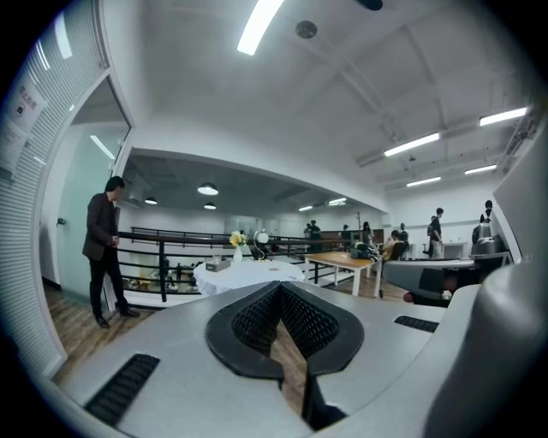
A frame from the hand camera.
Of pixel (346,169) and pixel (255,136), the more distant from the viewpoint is pixel (346,169).
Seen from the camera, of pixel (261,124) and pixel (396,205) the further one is pixel (396,205).
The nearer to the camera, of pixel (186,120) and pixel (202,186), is pixel (186,120).
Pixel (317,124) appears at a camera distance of 2.66m.
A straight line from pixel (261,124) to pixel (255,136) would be 0.36m long.
